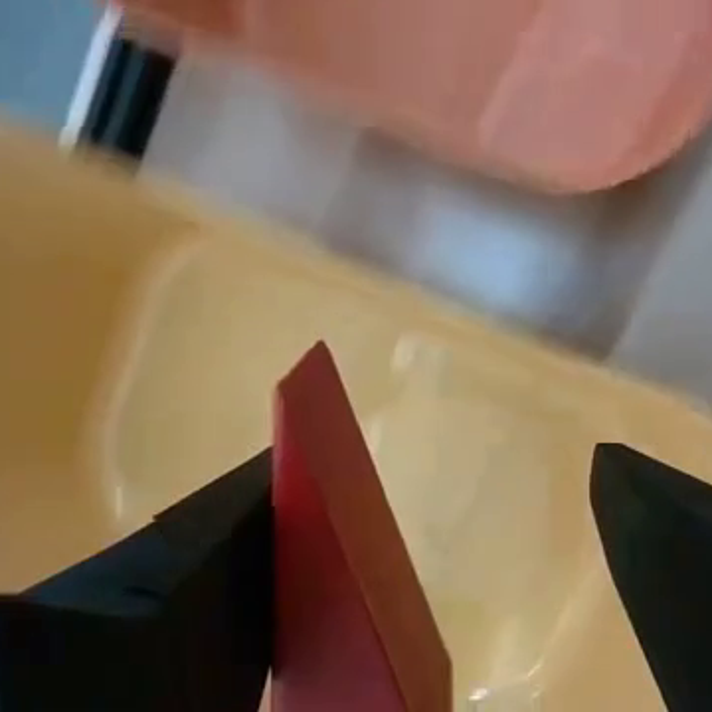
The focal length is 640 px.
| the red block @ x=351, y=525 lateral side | left |
